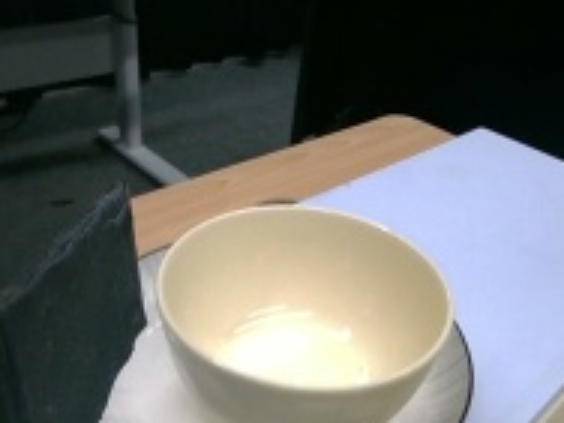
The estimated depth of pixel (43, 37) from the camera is 1662 mm.
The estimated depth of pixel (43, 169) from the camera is 1934 mm.
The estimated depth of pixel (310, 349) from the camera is 326 mm.
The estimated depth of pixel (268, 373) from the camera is 305 mm.
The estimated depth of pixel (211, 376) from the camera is 231 mm.
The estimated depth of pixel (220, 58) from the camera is 2774 mm.
